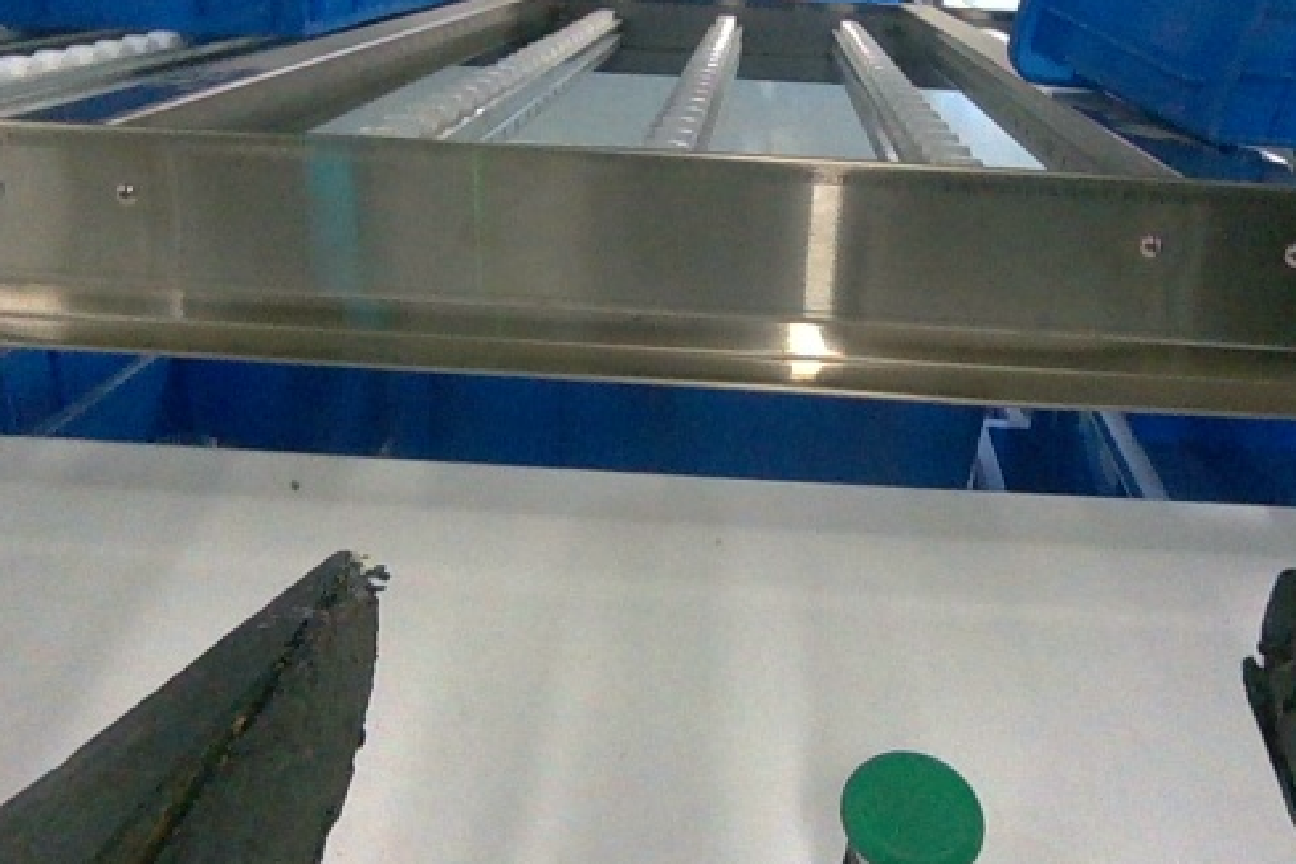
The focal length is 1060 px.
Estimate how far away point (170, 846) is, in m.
0.068
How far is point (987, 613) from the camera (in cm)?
45.1
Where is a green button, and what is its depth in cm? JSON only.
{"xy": [913, 814], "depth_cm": 27.9}
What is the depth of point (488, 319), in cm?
44.2
